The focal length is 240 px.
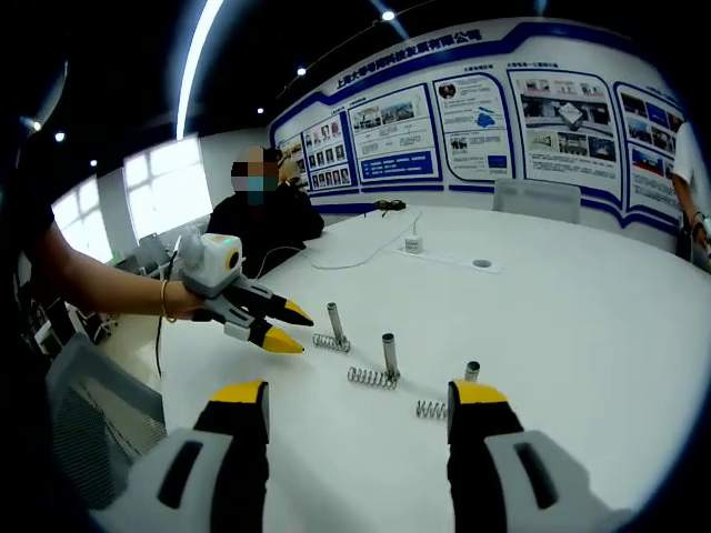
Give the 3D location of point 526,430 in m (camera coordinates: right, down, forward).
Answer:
(0.148, 0.139, 0.132)

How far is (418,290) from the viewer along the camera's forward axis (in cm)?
39.3

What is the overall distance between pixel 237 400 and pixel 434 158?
247.5 cm

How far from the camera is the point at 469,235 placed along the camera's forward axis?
24.22 inches

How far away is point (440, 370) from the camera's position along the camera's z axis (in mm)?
229

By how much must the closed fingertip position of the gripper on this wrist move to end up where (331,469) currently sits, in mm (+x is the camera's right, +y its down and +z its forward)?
(-27, 100, 18)

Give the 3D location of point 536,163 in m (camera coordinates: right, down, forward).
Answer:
(1.467, -0.924, 1.367)

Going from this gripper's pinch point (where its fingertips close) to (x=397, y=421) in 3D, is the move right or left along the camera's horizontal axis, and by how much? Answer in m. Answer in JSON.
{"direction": "right", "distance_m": 0.030}

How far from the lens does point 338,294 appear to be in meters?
0.425

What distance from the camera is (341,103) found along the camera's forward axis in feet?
8.250

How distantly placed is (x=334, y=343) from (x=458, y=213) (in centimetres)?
80.7

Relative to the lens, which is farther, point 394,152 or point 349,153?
point 349,153

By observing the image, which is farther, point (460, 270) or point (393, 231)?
point (393, 231)

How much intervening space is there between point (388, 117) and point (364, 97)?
46.3 centimetres

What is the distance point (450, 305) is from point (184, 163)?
16.394ft

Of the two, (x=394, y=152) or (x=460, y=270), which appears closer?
(x=460, y=270)

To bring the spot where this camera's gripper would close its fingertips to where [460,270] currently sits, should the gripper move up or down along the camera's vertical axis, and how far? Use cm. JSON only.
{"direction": "up", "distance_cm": 7.0}

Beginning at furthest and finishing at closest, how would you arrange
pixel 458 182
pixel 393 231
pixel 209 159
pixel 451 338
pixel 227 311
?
pixel 209 159, pixel 458 182, pixel 393 231, pixel 451 338, pixel 227 311

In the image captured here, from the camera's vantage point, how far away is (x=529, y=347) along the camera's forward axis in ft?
0.722

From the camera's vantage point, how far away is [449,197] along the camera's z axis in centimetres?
216.0

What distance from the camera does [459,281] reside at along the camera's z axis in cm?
39.6

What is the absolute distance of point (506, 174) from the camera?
5.343 feet

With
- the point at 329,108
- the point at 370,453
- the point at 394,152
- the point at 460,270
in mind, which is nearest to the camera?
the point at 370,453

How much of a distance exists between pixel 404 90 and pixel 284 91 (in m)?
2.555

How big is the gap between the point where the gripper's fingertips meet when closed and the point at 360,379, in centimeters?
12.1

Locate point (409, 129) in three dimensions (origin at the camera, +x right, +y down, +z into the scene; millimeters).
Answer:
(526, -1540, 2092)

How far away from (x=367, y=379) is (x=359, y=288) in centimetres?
22.1
